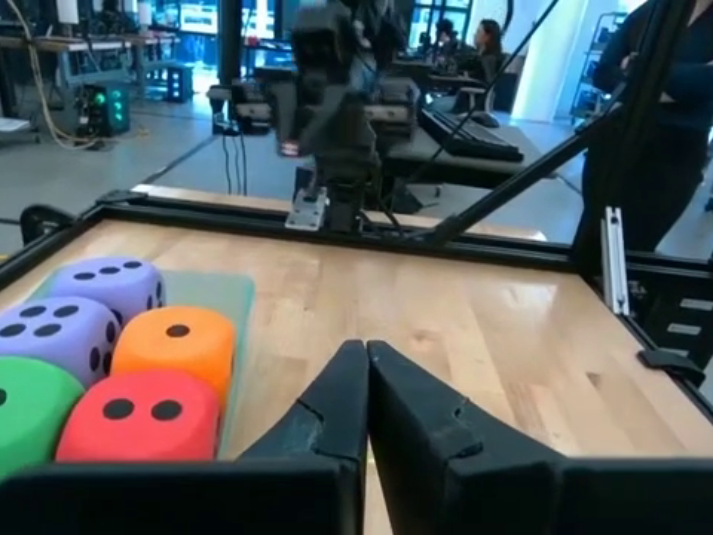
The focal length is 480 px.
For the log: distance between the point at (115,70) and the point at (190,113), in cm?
~90.5 cm
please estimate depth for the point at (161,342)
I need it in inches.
~12.6 in
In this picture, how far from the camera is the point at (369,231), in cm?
~73.7 cm
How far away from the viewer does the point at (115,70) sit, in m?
~4.546 m
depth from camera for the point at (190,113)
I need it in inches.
~206.9 in
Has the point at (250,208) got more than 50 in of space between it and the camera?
No
